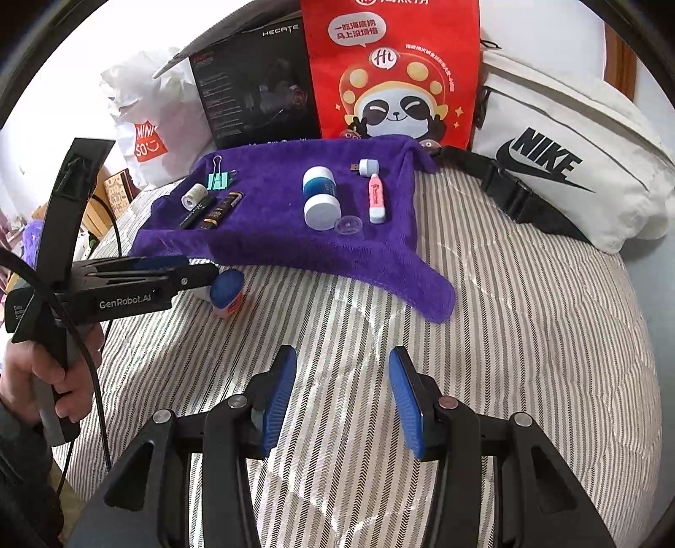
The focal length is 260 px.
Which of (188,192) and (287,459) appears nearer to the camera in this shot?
(287,459)

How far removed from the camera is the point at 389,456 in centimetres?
13.8

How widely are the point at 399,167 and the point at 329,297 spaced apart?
0.191 meters

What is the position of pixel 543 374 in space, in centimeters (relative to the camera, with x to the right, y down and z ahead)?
(15.8, 6.9, 15.1)

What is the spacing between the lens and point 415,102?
0.276 m

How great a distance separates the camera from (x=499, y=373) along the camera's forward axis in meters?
0.159

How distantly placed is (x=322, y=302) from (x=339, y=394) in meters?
0.077

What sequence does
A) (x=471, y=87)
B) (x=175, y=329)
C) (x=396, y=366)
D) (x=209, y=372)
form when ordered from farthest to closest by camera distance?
(x=471, y=87)
(x=175, y=329)
(x=209, y=372)
(x=396, y=366)

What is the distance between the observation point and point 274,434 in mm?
73

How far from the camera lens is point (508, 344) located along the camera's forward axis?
170 millimetres

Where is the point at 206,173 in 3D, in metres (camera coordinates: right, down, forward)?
(-0.222, -0.185, 0.354)

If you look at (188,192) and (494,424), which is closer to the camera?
(494,424)

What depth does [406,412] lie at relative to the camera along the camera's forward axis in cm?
8.2

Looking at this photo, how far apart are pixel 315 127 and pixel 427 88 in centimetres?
18.4

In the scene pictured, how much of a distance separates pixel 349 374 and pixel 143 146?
0.500 metres

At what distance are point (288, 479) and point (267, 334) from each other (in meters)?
0.113

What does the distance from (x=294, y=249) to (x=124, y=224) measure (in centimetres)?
42.0

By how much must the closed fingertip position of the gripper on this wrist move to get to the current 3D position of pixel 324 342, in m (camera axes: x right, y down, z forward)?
(-0.015, 0.006, 0.063)

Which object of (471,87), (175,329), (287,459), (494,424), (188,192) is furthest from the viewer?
(188,192)

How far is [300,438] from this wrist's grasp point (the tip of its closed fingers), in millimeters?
74

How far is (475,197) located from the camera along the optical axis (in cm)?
28.3

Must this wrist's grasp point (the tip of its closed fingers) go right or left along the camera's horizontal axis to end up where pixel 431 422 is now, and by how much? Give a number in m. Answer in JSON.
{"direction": "right", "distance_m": 0.027}

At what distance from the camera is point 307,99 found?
12.43 inches

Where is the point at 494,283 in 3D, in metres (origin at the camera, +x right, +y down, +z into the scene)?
(0.136, -0.003, 0.205)

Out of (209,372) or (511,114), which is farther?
(511,114)

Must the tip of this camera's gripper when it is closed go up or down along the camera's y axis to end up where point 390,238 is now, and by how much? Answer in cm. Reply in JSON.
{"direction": "up", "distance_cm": 7.4}

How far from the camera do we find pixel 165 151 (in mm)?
337
